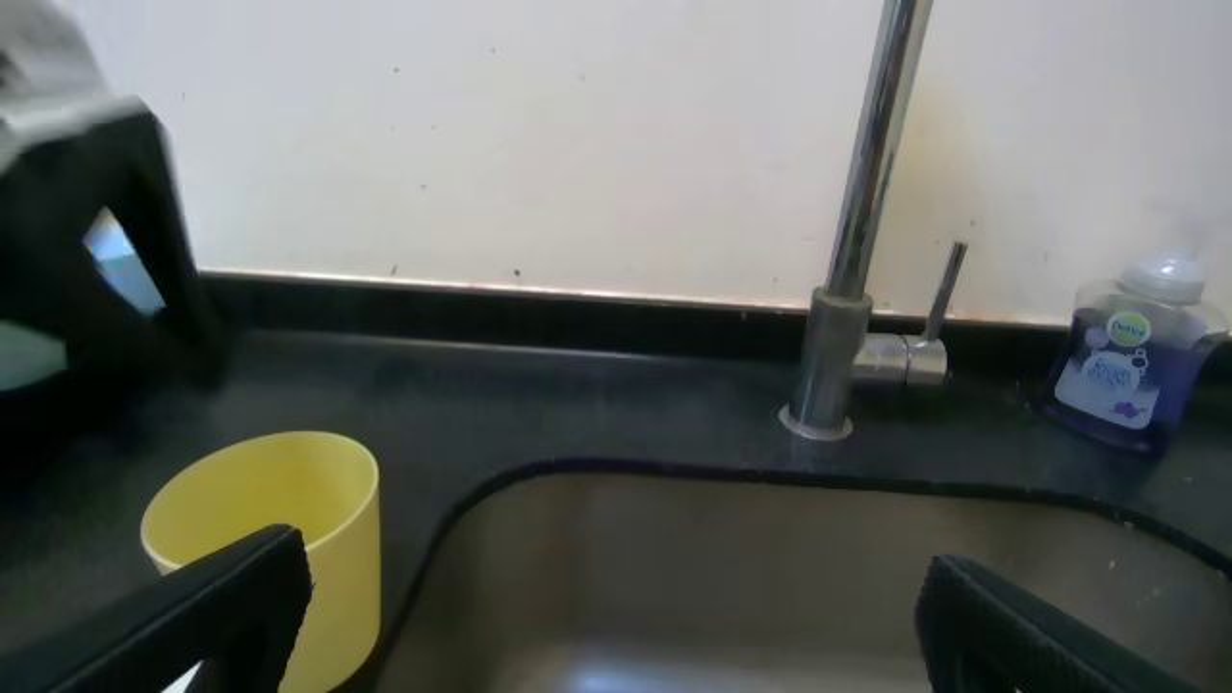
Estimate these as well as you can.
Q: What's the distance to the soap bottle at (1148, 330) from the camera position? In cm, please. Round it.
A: 39
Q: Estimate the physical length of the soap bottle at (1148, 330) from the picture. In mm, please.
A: 125
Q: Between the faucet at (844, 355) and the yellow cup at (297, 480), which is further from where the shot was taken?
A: faucet
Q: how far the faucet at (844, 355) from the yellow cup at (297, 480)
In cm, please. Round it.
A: 31
